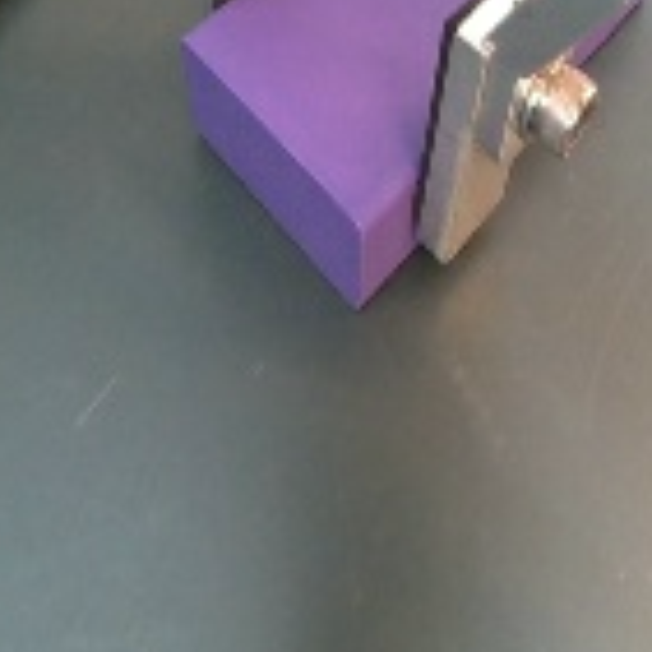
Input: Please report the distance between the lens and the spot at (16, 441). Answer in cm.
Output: approximately 12.9 centimetres
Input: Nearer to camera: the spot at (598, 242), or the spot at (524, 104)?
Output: the spot at (524, 104)
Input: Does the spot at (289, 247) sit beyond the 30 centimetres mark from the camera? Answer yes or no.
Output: no
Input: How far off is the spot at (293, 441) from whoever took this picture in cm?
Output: approximately 12.8 centimetres
